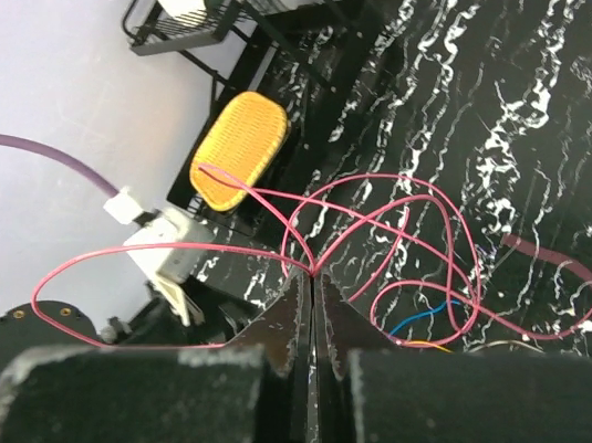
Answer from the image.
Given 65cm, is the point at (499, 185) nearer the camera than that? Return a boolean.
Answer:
true
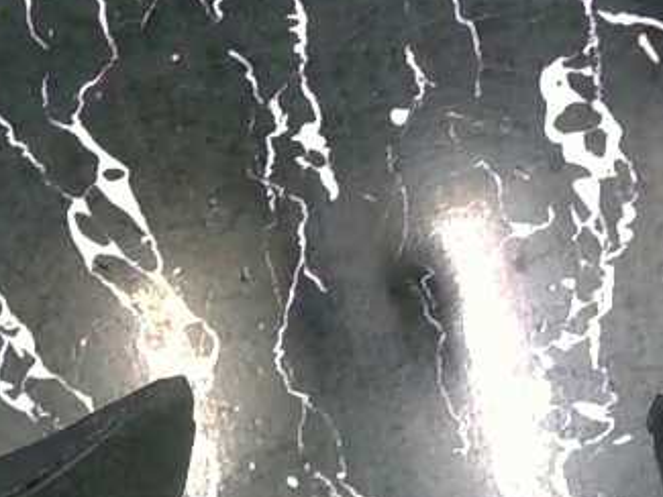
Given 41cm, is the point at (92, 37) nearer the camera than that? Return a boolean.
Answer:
true
